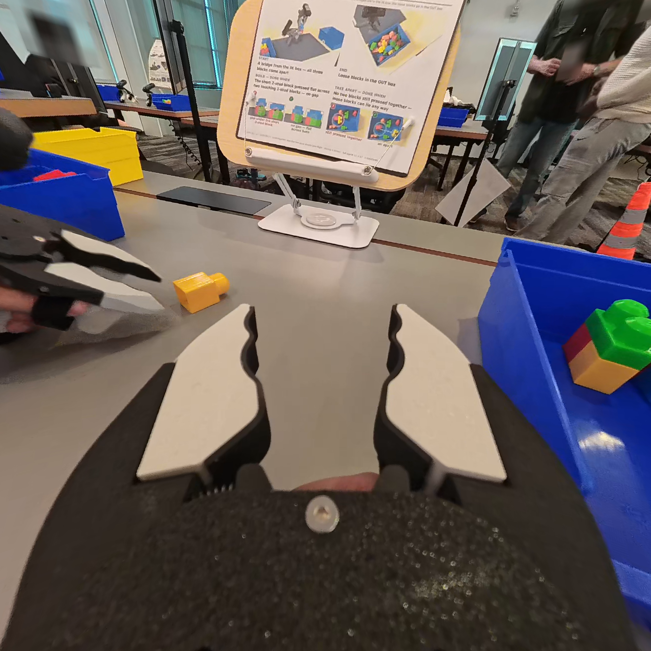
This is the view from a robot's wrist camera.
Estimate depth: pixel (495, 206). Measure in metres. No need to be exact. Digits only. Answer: 3.24
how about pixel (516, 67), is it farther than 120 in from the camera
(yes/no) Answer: no
